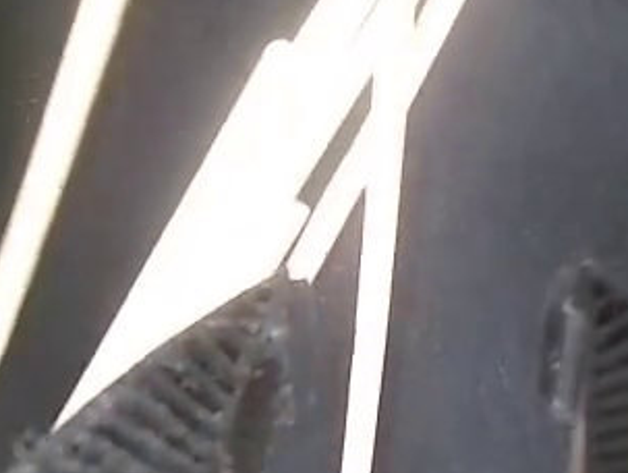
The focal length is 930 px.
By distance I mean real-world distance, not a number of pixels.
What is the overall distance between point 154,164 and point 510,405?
81 millimetres

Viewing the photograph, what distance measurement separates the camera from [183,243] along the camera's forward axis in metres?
0.175

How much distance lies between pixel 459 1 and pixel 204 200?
0.189 feet

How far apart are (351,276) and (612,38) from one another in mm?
63

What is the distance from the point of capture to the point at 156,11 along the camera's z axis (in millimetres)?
158

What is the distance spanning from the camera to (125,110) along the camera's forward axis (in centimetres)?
16.6

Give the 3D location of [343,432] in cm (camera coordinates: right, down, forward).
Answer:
(0.6, 3.8, 18.6)

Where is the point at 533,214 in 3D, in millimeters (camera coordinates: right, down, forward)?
(40, -4, 166)

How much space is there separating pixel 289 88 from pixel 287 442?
0.071 meters

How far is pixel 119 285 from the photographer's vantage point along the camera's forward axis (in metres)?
0.179

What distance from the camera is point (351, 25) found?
156 millimetres

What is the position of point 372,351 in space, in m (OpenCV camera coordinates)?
(0.011, 0.022, 0.179)

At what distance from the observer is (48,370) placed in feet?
0.615

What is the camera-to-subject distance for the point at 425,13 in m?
0.154

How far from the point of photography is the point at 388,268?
0.566 ft

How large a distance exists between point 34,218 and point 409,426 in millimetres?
80

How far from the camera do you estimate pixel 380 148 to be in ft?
0.539
